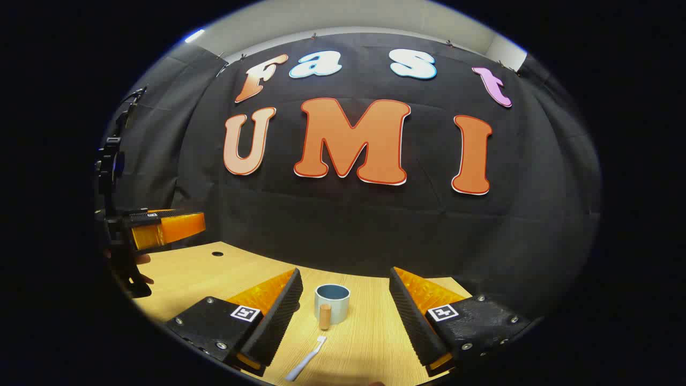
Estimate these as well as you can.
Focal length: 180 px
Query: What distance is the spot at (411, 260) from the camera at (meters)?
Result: That's 0.583 m.
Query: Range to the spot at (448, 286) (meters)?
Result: About 0.459 m.
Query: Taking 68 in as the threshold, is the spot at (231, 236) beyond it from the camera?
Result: No
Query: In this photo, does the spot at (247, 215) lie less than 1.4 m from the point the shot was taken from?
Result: Yes
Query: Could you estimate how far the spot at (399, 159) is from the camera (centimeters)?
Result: Approximately 51.8 cm.
